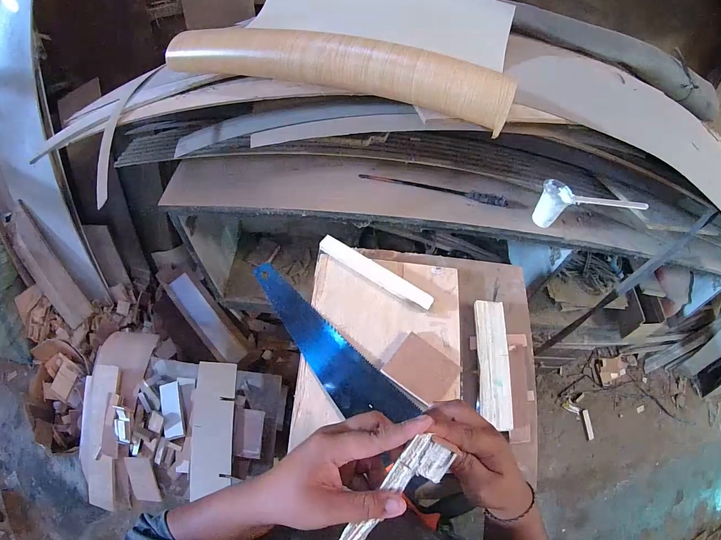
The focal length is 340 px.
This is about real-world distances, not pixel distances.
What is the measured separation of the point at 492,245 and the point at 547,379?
32.25 inches

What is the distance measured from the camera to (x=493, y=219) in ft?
2.141

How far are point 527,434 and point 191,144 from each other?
766 millimetres

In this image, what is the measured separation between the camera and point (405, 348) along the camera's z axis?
20.00 inches

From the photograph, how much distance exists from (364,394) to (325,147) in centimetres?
48.7

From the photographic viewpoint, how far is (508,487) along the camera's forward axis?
24.0cm

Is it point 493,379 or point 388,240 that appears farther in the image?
point 388,240

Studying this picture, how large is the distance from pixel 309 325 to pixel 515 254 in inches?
30.90

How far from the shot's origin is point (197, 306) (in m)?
1.372

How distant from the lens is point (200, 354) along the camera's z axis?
1.347 metres

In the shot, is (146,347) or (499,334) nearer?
(499,334)

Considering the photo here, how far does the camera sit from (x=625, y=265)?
1059mm

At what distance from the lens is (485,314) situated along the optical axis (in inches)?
21.70

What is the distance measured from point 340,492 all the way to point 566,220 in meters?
0.744

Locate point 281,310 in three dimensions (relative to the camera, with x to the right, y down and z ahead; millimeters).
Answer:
(-128, 65, 540)

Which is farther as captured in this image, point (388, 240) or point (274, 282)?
point (388, 240)

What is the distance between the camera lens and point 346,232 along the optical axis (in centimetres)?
104.4

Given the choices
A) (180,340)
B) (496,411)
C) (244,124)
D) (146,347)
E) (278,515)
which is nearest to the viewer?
(278,515)

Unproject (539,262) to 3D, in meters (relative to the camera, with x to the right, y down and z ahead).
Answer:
(0.506, -0.026, 0.868)

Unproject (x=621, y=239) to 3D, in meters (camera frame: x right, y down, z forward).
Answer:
(0.656, -0.083, 0.673)

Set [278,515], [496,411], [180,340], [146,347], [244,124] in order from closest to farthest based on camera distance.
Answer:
[278,515] → [496,411] → [244,124] → [146,347] → [180,340]

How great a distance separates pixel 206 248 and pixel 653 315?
157.6 centimetres

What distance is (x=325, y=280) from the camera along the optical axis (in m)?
0.571
